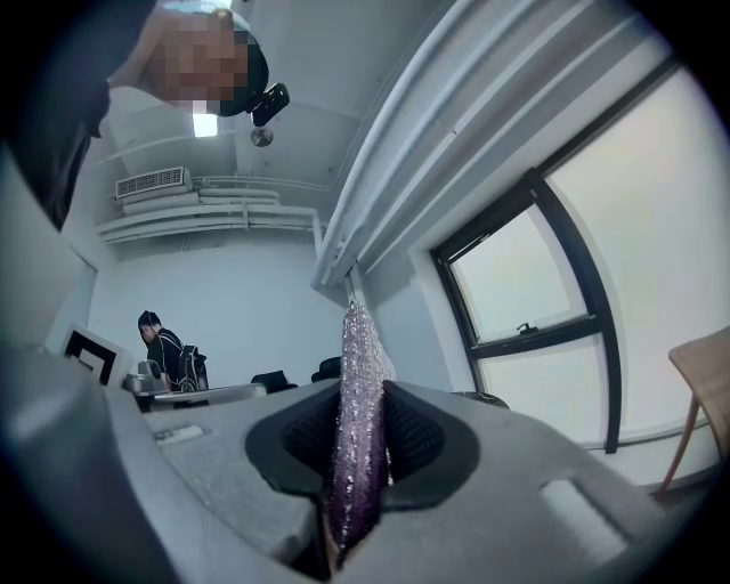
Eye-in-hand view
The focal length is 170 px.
- Estimate, in the real 3D scene, the distance from the surface at column 372, row 209 to the surface at column 444, row 140.
- 601 mm
- Estimate, in the real 3D scene, the distance from the surface at column 256, row 230 to the surface at column 489, row 362.
- 2903 mm
- Estimate, in the real 3D scene, the distance from the surface at column 485, row 210 to the surface at column 280, row 161.
- 2261 mm
- For this image, is the surface at column 256, row 230 less than 1500 mm away from the camera? Yes or no?
- no
- Given the surface at column 229, row 192 and the surface at column 485, row 210, return the one farther from the camera.
- the surface at column 229, row 192
- Estimate depth: the surface at column 444, row 140.
- 698 mm
- Check whether the distance from the camera to the surface at column 280, row 161 exceeds 3000 mm. Yes or no?
- no
- Find the depth of the surface at column 489, row 362.
- 1087 mm
